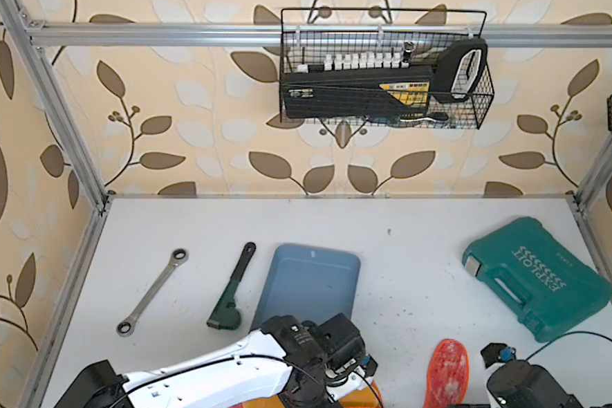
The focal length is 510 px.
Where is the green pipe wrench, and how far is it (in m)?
(226, 315), 1.011 m
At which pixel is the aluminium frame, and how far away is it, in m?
(89, 184), 1.206 m
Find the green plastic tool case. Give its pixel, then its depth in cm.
(554, 293), 99.9 cm
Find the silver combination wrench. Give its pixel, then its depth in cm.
(126, 328), 100.2 cm
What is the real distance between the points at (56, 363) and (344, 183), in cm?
73.4
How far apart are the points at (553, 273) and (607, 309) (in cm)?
12.8
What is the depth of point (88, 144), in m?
1.158
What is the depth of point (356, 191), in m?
1.255
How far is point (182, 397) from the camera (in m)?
0.482
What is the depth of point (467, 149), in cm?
115.9
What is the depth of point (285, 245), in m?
1.113
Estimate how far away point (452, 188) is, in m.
1.247
